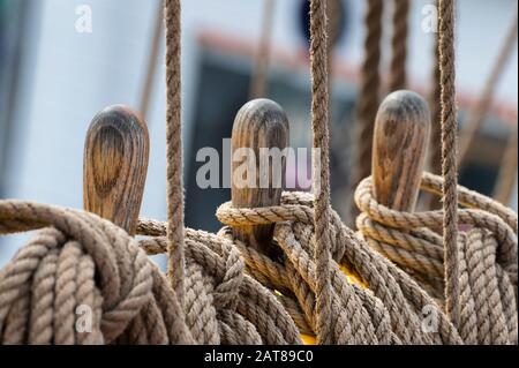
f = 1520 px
**Question:** For this image, determine the depth of the spot at x=77, y=276. I need it in cm. Digits only.
**Answer:** 105.1

**Question:** Give the depth of the wooden belaying pin @ x=258, y=166 relative to the camera. I need it in cm. Digits only.
**Answer:** 125.4

**Question:** The spot at x=95, y=141 is how far from the wooden belaying pin @ x=258, y=166? I need it in cm. Digits only.
**Answer:** 16.4

**Question:** Report the depth value at the spot at x=253, y=143. I need it in cm. Digits only.
**Answer:** 124.7

